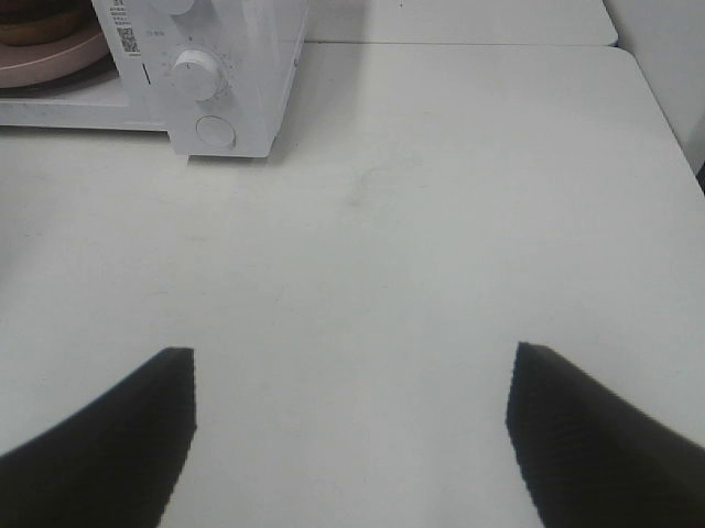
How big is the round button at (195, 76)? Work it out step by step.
Actual size ≈ 3.7 cm
Edges: (184, 92), (210, 57)
Apparent size = sqrt((210 - 184)^2 + (92 - 57)^2) = 44 px
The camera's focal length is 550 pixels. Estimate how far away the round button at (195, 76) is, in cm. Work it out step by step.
Depth = focal length * actual size / apparent size = 550 * 3.7 / 44 = 46.2 cm
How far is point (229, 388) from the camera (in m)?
0.392
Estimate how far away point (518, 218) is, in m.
0.494
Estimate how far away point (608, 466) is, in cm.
8.2
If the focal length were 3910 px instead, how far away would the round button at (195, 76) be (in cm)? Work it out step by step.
Depth = focal length * actual size / apparent size = 3910 * 3.7 / 44 = 328.8 cm
